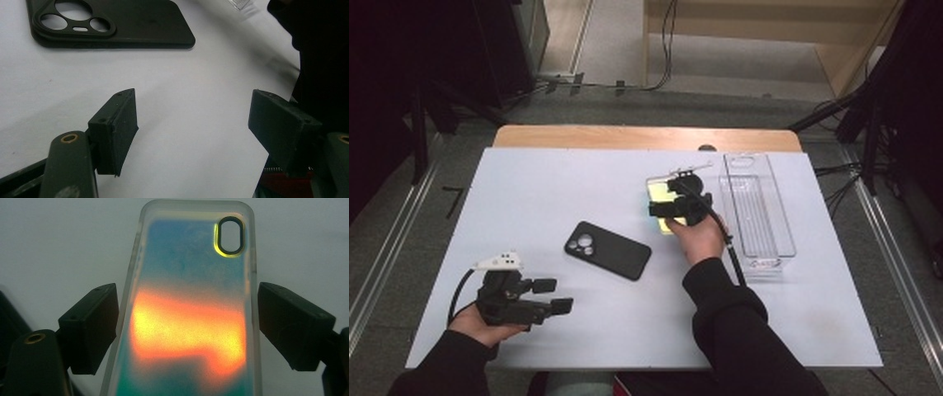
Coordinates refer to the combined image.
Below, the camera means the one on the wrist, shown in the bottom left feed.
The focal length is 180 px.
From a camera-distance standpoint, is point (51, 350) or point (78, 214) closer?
point (51, 350)

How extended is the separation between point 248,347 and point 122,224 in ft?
0.52

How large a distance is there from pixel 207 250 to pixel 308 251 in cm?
10.4

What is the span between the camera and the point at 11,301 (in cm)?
15.9

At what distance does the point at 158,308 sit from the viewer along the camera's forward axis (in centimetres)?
8.8

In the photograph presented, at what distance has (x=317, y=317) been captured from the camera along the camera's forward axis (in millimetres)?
65

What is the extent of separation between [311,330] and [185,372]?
0.170 ft

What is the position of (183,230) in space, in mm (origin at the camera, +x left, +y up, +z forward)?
(-5, 38, 102)

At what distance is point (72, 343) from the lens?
0.218 feet

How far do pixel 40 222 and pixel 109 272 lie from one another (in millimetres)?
105

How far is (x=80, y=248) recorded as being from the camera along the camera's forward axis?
171mm

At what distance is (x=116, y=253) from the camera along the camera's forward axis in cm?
16.5

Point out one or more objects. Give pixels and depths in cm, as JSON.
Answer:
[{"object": "iridescent phone case", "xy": [189, 321], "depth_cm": 8.5}]

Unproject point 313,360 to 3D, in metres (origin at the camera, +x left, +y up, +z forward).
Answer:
(-0.056, -0.025, 0.071)

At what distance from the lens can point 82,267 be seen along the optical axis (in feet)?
0.54

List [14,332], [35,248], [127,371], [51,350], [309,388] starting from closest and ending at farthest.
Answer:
[51,350], [127,371], [309,388], [14,332], [35,248]

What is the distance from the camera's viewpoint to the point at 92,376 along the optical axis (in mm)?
122
